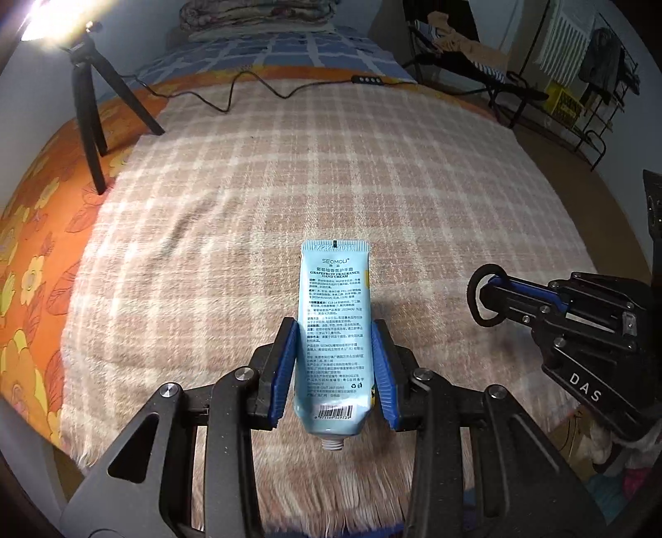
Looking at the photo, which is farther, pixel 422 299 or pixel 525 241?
pixel 525 241

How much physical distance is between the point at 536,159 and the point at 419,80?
0.888m

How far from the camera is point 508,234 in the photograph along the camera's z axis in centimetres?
22.9

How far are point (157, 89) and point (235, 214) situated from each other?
1.518 ft

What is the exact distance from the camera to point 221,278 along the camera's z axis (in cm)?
16.4

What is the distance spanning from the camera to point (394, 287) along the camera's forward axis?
0.582 ft

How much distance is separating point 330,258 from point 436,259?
10.4cm

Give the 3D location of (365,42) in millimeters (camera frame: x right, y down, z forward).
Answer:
(137, -907, 761)

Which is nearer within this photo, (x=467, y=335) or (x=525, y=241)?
(x=467, y=335)

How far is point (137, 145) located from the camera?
0.750ft

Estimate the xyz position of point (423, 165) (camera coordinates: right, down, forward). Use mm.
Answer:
(103, -107, 260)

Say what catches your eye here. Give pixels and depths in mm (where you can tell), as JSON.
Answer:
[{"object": "orange floral sheet", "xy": [37, 232]}, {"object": "pale blue plastic hand-cream tube", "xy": [333, 327], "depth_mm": 117}]

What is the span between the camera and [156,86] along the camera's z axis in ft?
1.176

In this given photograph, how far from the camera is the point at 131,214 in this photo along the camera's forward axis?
0.593 ft

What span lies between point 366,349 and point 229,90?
0.400m

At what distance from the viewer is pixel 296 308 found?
16.1 cm

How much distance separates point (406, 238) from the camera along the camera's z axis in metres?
0.201

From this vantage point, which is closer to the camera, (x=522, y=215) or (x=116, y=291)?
(x=116, y=291)
